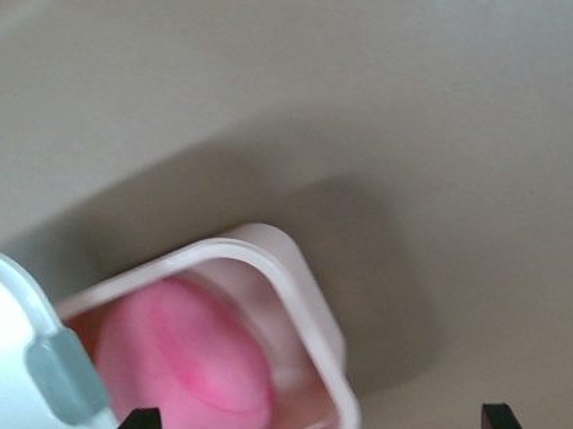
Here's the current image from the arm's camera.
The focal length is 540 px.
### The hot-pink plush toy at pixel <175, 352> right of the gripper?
no

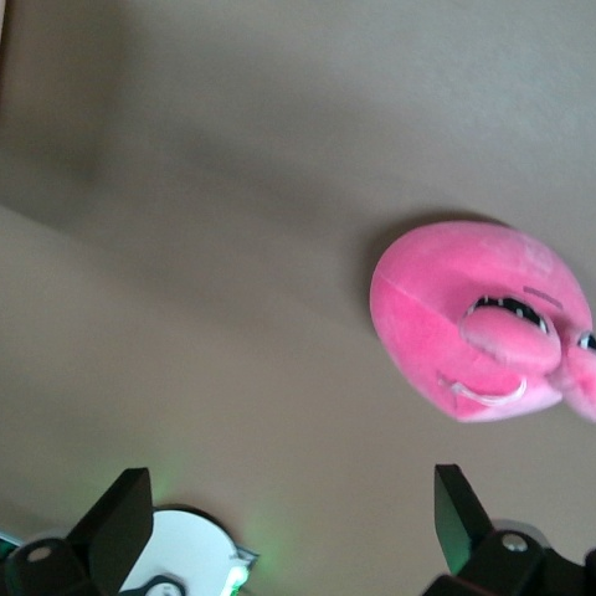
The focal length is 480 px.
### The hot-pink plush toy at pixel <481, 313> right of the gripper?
yes

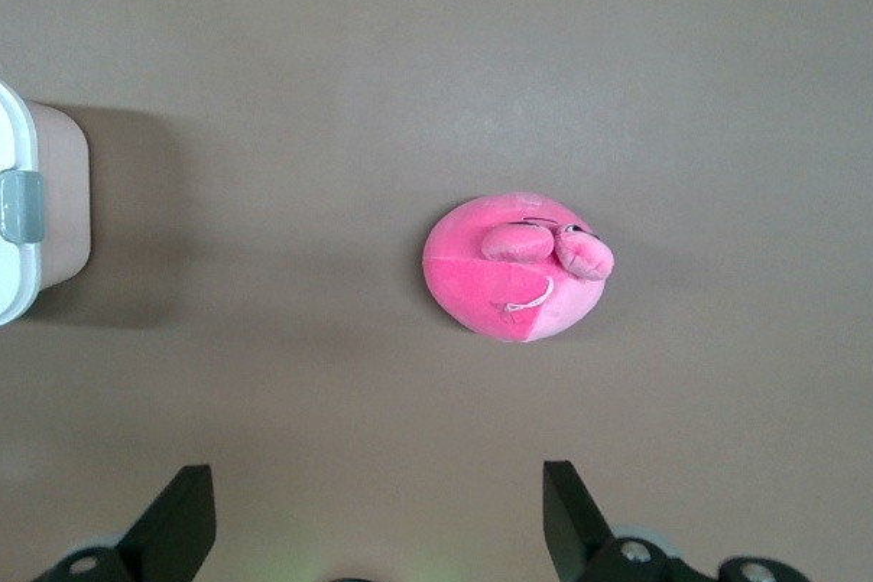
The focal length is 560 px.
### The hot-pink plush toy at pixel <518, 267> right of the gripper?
yes

